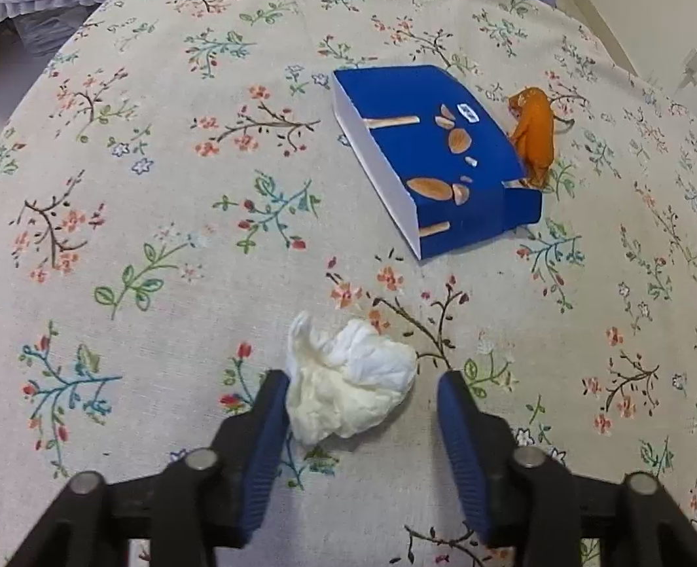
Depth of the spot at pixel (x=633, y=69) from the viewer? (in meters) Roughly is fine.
0.96 m.
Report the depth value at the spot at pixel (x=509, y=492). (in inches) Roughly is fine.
3 in.
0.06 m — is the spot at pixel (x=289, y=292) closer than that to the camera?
No.
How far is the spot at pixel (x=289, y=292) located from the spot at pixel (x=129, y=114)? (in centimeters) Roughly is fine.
13 cm.
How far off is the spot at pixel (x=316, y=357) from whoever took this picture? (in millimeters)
129 mm.
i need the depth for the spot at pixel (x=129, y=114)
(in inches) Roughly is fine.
7 in.
